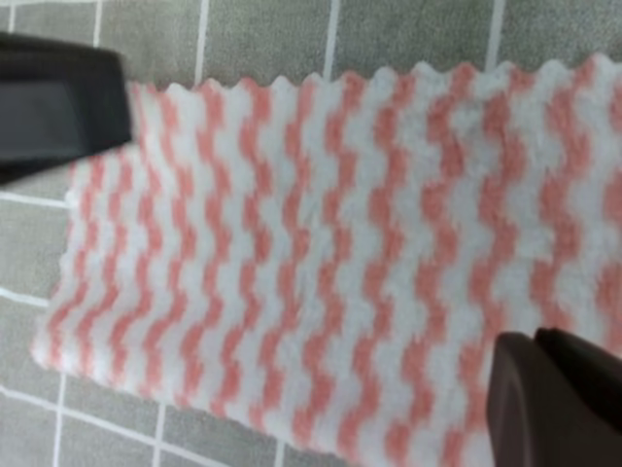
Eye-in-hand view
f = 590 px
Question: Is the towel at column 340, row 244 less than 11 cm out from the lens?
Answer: no

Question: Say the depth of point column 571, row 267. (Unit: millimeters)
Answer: Maybe 145 mm.

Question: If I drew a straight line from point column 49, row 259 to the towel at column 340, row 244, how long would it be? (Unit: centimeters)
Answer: My estimate is 12 cm.

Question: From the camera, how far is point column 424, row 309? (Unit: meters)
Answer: 0.16 m or so.

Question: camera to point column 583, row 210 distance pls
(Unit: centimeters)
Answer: It's roughly 14 cm from the lens.

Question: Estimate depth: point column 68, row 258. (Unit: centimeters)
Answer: Looks like 22 cm.

